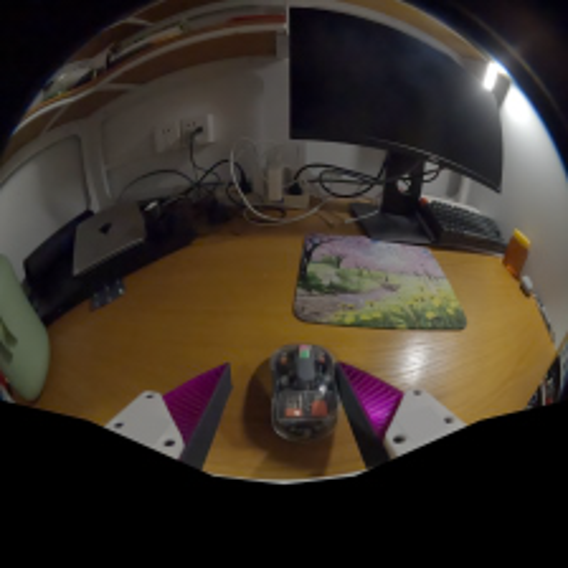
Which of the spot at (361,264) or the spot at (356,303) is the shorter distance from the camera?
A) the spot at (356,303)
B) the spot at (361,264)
A)
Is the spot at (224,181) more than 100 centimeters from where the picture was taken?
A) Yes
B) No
B)
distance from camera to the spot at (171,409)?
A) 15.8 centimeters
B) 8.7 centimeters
B)
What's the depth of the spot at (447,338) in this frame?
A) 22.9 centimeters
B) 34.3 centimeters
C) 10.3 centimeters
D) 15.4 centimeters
A)
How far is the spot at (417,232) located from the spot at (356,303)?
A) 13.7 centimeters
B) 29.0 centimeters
B)
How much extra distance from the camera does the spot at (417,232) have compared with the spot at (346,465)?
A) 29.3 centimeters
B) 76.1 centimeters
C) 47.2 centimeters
A)
